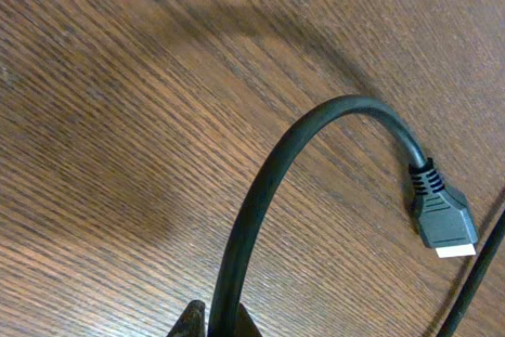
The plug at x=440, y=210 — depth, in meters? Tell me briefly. Seen from the camera, the plug at x=440, y=210 lies at a depth of 0.150m.
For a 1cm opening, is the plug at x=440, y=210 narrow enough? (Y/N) N
